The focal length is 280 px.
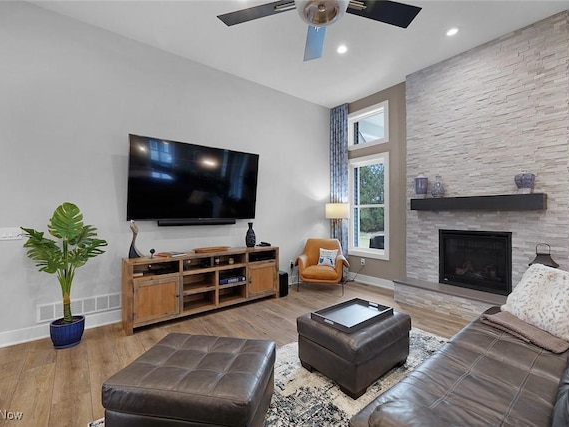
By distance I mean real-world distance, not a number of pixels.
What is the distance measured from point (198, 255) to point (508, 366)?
119 inches

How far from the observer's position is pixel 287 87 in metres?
4.64

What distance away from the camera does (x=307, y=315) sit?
2260mm

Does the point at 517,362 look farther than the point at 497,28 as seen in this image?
No

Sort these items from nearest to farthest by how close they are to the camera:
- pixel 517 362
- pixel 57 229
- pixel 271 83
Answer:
pixel 517 362, pixel 57 229, pixel 271 83

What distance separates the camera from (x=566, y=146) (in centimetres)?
294

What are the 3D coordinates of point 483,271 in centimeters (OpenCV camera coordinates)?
(261, 76, 360)

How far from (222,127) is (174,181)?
3.87 ft

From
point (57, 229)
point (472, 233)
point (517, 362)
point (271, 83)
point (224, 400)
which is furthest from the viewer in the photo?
point (271, 83)

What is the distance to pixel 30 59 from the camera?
2839 millimetres

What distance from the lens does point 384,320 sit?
2.13 meters

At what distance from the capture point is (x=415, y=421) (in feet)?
3.33

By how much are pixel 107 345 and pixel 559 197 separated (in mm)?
4953

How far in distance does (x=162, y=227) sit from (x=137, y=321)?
1164 millimetres

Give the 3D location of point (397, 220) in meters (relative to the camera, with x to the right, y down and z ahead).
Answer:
(1.89, 0.12, 4.60)

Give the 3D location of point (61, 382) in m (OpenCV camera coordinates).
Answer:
(-1.70, 1.29, 2.13)

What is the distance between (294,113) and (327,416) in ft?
14.8

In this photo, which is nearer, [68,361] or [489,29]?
[68,361]

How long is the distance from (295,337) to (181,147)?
265 cm

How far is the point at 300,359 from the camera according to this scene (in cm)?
224

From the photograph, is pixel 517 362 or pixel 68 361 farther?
pixel 68 361

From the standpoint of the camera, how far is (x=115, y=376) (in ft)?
4.72

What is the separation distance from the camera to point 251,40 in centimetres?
338
